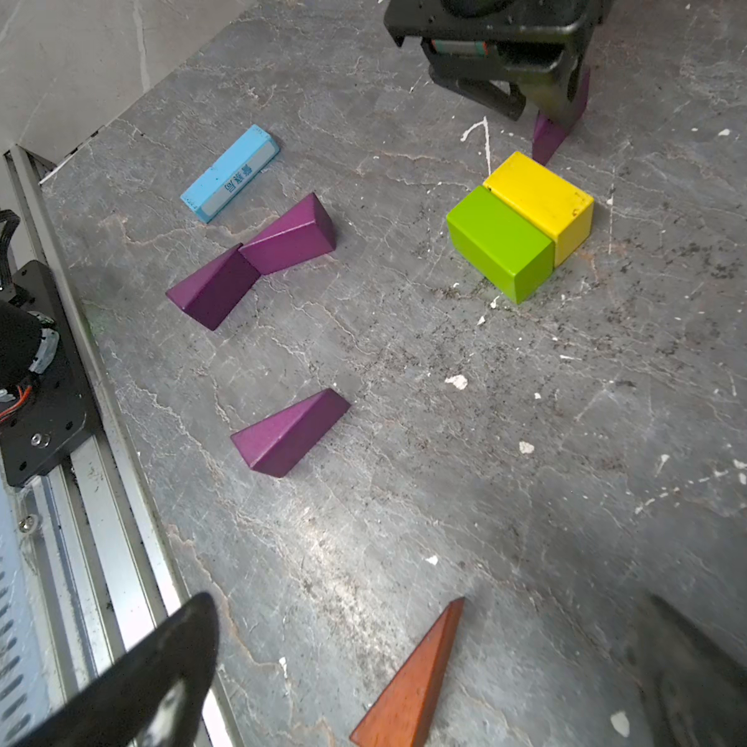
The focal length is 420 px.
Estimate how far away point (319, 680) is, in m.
0.205
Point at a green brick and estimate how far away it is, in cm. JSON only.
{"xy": [498, 240], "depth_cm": 23.4}
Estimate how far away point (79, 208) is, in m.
0.399
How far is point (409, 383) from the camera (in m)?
0.249
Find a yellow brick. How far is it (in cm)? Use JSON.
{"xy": [536, 194], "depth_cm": 23.7}
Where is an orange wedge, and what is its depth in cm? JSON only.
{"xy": [414, 685], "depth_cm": 16.8}
